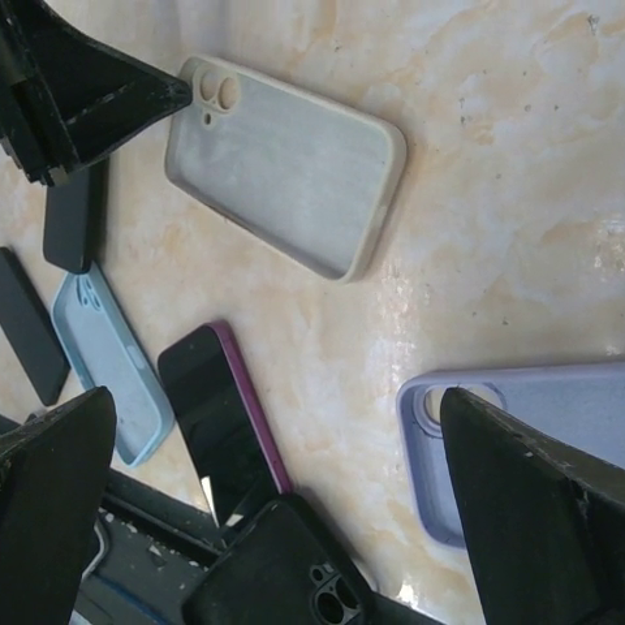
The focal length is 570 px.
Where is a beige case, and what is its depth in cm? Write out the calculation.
Location: (287, 159)
Endpoints: (250, 231), (304, 91)
Span in pixels = √((304 - 250)² + (231 - 91)²) = 150 px
Physical span ≈ 7.6 cm
Distance from the camera = focal length · physical span / span in pixels = 570 · 7.6 / 150 = 28.9 cm
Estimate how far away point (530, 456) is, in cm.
9.6
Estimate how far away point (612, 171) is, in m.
0.189
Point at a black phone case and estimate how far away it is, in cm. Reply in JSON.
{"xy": [18, 309], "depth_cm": 50.2}
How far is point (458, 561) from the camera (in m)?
0.247
